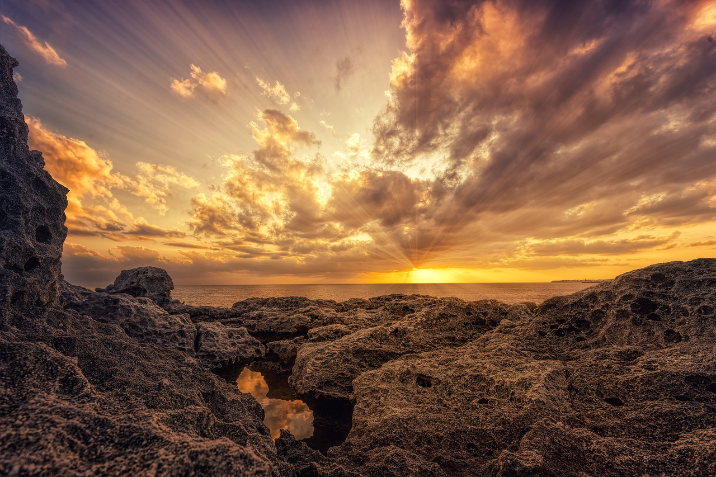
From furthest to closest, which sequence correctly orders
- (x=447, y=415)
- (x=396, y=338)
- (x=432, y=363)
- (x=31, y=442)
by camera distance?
(x=396, y=338) → (x=432, y=363) → (x=447, y=415) → (x=31, y=442)

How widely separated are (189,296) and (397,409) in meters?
90.7

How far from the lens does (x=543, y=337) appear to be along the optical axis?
288 inches

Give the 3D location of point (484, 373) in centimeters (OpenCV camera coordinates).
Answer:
(270, 287, 580)

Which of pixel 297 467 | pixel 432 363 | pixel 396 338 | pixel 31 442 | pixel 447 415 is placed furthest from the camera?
pixel 396 338

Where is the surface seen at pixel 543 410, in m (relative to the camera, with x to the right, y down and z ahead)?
(2.99, 2.77, 4.38)

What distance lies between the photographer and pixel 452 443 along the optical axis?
4414 millimetres

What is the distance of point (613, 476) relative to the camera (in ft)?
10.8

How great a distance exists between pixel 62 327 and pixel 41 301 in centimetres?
113

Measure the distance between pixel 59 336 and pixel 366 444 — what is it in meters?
5.26

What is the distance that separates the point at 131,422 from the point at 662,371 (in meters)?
7.67

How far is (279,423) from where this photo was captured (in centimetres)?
722

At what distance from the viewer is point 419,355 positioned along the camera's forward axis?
752 centimetres

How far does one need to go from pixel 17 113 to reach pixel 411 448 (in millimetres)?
10499

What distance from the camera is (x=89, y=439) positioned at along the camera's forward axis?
2.35 metres

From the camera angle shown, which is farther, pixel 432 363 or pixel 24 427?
pixel 432 363

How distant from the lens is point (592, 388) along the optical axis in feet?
16.1

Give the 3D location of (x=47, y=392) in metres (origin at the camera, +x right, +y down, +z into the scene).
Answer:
(-2.99, 1.48, 2.62)

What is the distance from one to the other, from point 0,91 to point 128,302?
6648mm

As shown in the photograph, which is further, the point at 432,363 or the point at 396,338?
the point at 396,338

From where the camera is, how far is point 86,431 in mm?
2400

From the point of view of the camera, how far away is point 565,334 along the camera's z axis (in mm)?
7316

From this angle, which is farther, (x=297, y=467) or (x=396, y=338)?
(x=396, y=338)
